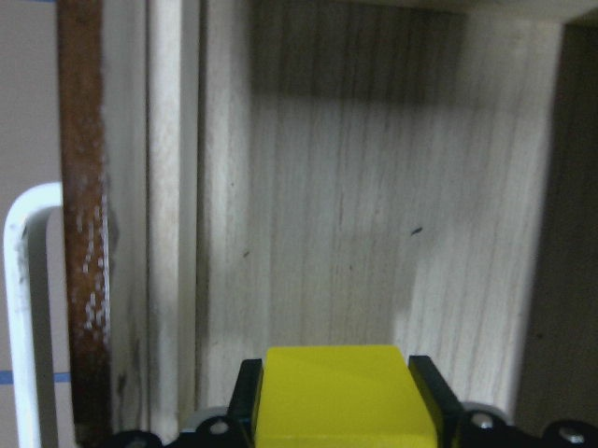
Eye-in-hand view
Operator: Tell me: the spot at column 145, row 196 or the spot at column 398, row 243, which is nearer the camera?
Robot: The spot at column 145, row 196
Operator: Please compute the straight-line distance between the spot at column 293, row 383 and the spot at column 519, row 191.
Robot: 0.120 metres
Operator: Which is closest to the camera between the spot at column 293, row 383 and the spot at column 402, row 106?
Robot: The spot at column 293, row 383
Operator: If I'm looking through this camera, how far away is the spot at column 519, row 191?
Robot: 0.182 metres
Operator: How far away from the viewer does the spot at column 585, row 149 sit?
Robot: 0.180 metres
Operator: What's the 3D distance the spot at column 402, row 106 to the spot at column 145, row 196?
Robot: 0.100 metres
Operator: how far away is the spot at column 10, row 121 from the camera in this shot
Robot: 0.266 metres
